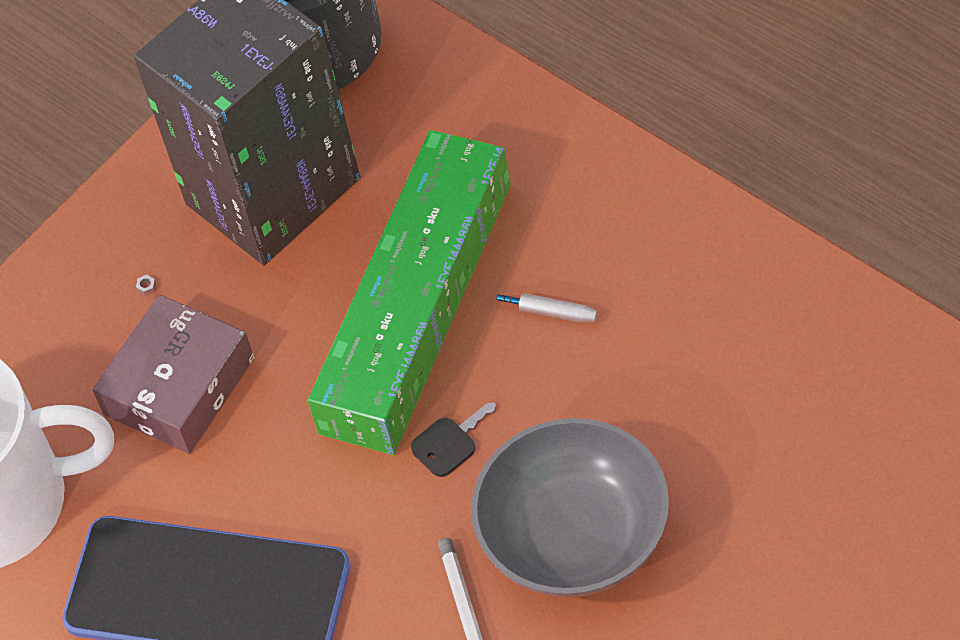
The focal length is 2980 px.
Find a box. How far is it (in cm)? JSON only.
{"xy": [250, 119], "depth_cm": 154.8}
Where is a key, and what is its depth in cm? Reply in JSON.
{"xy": [448, 442], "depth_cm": 156.8}
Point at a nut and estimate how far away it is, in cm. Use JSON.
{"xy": [144, 281], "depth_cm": 164.5}
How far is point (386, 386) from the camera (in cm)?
155.0
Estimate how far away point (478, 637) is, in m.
1.503
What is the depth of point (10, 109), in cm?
278.7
